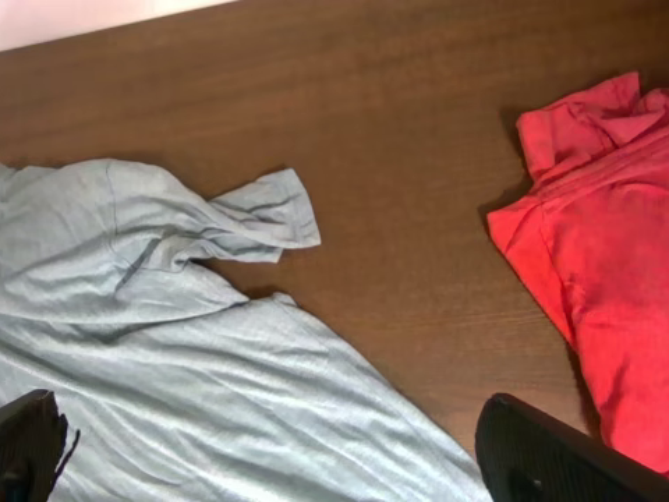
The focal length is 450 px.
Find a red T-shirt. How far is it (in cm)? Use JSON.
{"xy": [605, 237], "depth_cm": 35.4}
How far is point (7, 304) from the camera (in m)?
0.42
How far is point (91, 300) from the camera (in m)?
0.41
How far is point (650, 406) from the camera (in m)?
0.33
